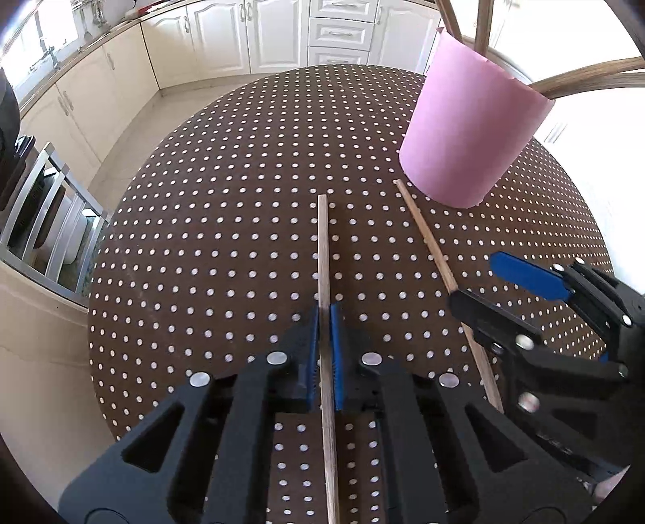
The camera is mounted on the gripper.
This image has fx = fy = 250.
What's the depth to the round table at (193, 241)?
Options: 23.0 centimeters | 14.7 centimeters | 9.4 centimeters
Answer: 14.7 centimeters
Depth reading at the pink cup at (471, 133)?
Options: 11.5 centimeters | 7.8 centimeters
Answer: 11.5 centimeters
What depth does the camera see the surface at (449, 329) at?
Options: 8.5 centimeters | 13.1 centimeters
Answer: 13.1 centimeters
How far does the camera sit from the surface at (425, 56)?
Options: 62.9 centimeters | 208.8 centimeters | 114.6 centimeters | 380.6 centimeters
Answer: 114.6 centimeters
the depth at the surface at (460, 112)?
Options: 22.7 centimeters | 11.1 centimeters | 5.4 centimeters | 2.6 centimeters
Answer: 11.1 centimeters
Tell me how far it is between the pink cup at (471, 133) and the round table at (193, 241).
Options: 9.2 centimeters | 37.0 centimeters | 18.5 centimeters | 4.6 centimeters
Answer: 18.5 centimeters
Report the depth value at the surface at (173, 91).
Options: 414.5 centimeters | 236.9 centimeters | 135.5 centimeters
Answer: 135.5 centimeters
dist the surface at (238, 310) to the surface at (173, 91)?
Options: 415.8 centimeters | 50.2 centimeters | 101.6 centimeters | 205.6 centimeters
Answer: 205.6 centimeters
